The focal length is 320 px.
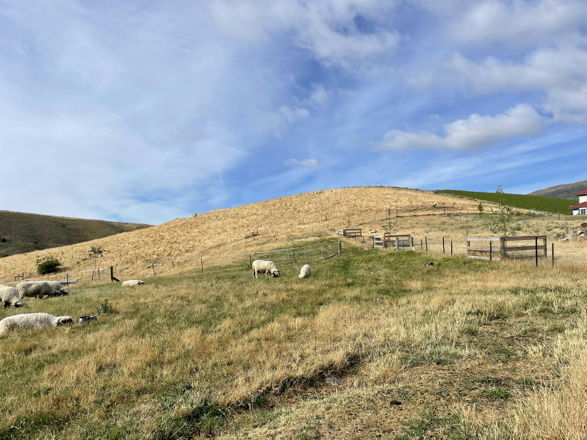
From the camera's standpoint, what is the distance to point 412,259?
20.1 m

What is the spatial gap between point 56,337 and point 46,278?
4515cm

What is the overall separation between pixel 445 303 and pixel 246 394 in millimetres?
7063

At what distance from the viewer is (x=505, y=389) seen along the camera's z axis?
4477 millimetres

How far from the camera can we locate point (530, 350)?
559 centimetres

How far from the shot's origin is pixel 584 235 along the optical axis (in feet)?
85.6

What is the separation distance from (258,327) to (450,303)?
580 cm

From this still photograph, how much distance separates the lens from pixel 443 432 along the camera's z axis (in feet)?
12.0

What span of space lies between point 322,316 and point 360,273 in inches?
360

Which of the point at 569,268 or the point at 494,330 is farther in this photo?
the point at 569,268

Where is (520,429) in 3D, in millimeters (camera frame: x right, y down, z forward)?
(2413, 2228, 3350)

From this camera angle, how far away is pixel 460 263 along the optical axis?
17.5m

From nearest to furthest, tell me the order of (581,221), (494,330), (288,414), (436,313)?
(288,414), (494,330), (436,313), (581,221)

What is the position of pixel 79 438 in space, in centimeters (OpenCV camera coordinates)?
(-285, 290, 420)

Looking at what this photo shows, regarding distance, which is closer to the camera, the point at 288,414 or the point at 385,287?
the point at 288,414

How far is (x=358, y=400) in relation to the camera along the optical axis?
4660 millimetres

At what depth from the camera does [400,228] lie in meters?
42.9

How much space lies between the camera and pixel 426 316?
8.29m

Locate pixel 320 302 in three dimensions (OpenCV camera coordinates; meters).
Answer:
(0.98, 3.00, 11.51)

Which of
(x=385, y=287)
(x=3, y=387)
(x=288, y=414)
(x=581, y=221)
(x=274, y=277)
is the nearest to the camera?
(x=288, y=414)

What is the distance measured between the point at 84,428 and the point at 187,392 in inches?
55.1

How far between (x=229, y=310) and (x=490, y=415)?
27.9 feet
